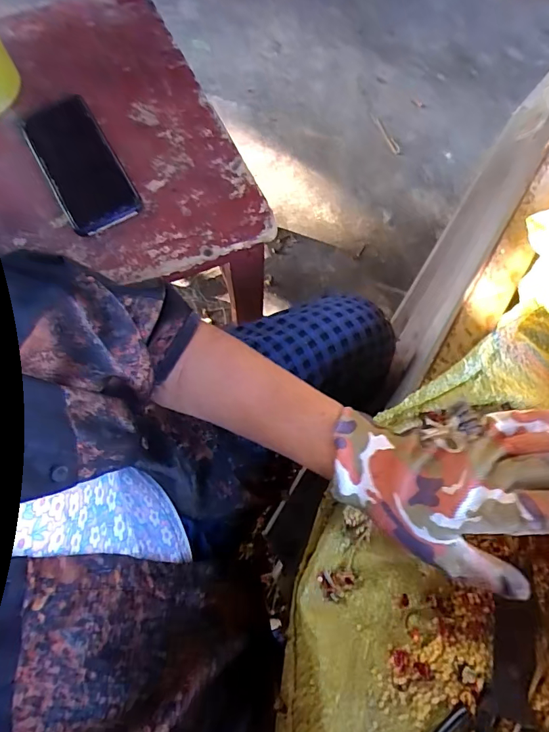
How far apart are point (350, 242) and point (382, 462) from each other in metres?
0.889

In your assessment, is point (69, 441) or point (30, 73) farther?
point (30, 73)

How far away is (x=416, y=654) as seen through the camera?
32.3 centimetres

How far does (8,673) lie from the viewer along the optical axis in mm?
214

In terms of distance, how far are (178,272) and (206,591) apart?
312mm

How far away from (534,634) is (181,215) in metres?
0.484

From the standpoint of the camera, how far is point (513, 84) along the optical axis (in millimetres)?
1366

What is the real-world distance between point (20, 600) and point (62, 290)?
0.180m

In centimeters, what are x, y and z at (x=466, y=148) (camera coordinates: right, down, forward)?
(61.9, -70.2, 147.0)

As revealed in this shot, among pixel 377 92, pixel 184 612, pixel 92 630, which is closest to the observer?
pixel 92 630

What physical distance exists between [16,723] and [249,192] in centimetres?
47.7

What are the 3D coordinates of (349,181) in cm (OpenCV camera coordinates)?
(19.4, -47.6, 117.4)

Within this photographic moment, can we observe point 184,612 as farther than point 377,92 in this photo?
No

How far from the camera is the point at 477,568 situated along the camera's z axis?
0.255m

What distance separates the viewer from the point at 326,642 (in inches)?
12.78

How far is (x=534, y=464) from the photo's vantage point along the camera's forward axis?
243 millimetres

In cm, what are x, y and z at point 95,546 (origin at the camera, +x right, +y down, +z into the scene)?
(-11.6, 11.7, 29.7)

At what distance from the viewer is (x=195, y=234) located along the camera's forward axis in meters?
0.491

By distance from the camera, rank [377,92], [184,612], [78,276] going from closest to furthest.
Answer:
[78,276] < [184,612] < [377,92]

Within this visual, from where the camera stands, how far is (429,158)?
1236 mm

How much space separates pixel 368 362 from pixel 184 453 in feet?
0.658

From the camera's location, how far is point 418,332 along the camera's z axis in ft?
2.098
